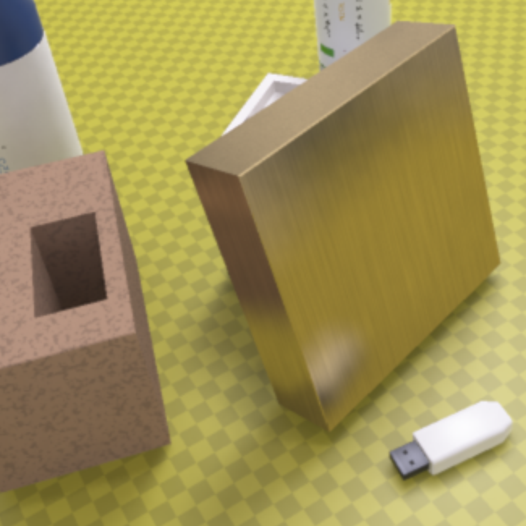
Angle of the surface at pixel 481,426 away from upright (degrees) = 89
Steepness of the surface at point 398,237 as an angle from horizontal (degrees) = 76
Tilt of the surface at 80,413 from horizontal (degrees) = 90
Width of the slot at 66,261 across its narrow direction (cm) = 3
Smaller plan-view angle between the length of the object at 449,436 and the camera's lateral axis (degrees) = 22
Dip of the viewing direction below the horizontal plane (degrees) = 44
